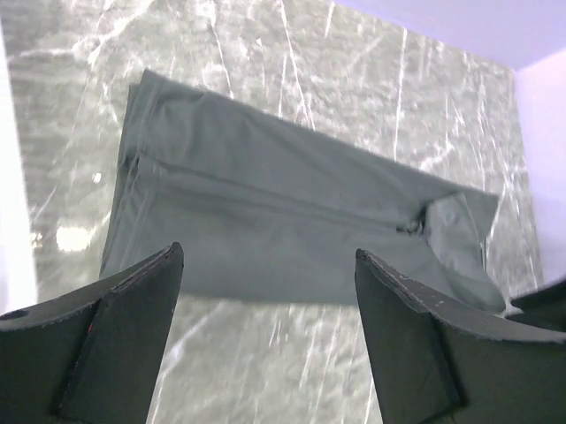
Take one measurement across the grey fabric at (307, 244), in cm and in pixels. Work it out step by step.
Physical size: about 21.0 cm
Endpoints: (296, 302), (329, 138)
Apparent size = sqrt((329 - 296)^2 + (302 - 138)^2) = 167 px
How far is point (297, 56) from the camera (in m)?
0.448
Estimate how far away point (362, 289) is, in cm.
13.7
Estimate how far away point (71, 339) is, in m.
0.072
